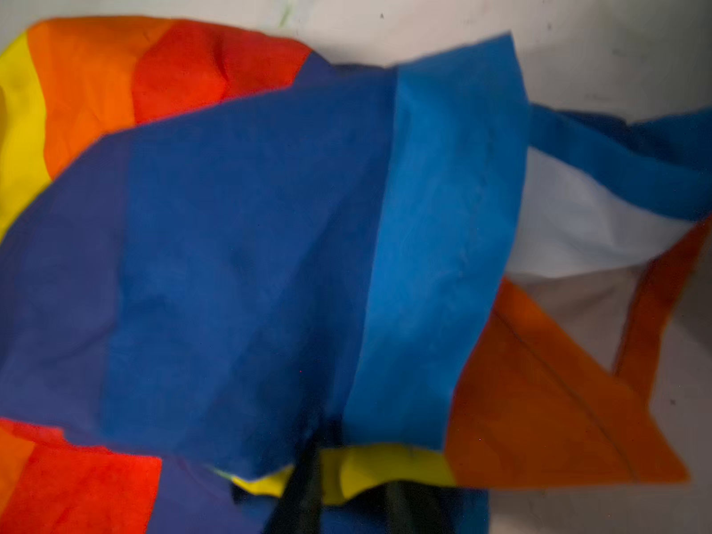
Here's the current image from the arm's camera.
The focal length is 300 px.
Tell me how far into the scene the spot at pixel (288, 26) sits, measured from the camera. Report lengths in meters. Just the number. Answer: 0.199
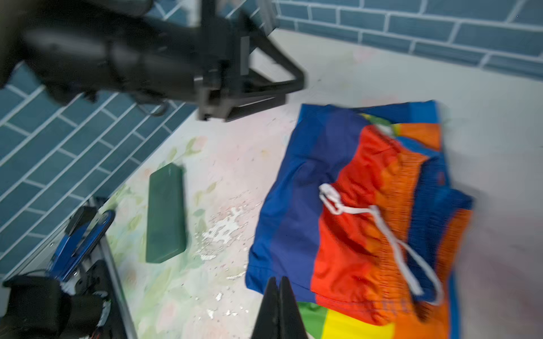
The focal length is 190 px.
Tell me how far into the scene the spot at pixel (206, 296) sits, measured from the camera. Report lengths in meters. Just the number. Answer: 0.313
